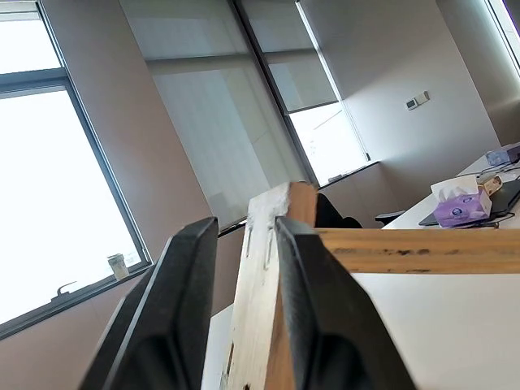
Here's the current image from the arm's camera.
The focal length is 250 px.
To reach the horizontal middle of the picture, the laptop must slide left.
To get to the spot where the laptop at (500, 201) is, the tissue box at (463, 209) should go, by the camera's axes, 14.5 cm to the right, 2.4 cm up and 3.6 cm forward.
